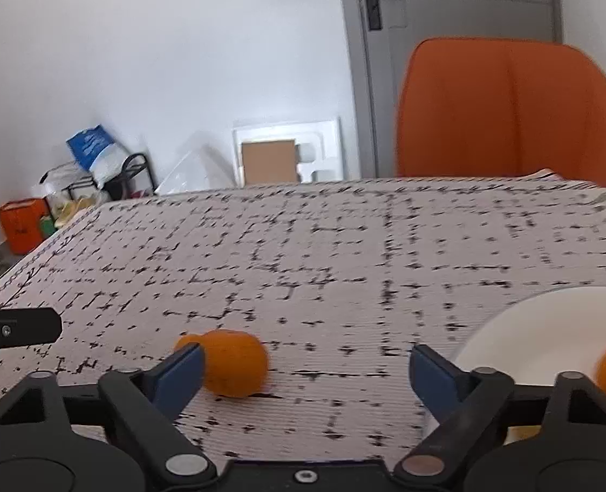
Say whether the spot at pixel [214, 181] sits closer to the lens than the spot at pixel [423, 334] does. no
Is the spot at pixel [331, 143] or is the spot at pixel [484, 81] the farther one from the camera? the spot at pixel [331, 143]
Report the point-to-point distance between the spot at pixel [451, 403] and the spot at pixel [215, 281]. 24.0cm
The spot at pixel [215, 281] further away than the spot at pixel [408, 438]? yes
Find the depth of the spot at pixel [451, 403]. 9.7cm
Distance, the spot at pixel [423, 334] to the spot at pixel [408, 438]? 7.5cm
